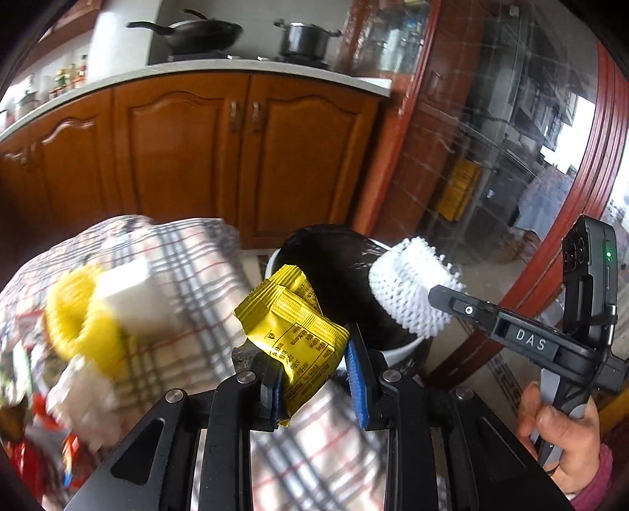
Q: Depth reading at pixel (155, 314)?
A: about 16.0 cm
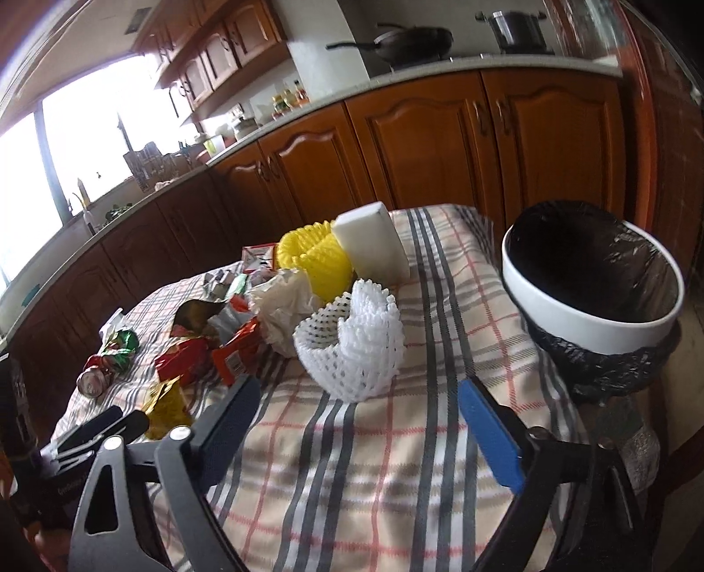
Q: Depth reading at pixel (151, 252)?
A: about 103.6 cm
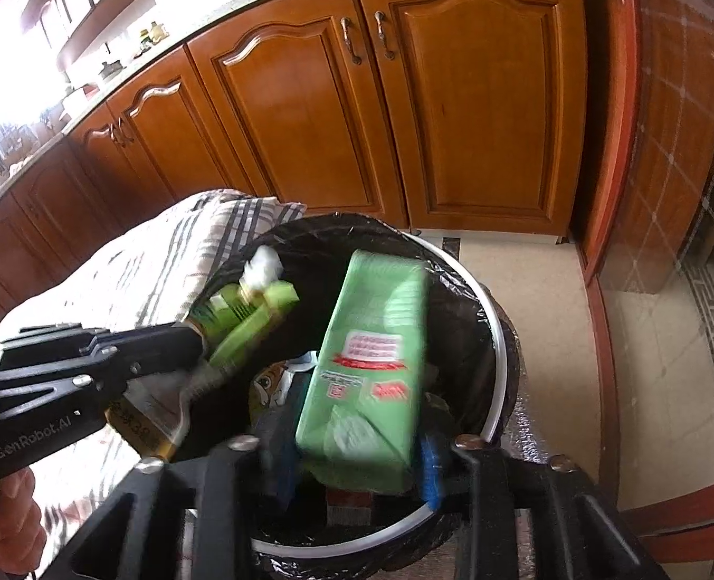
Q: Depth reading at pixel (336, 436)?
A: about 8.2 cm
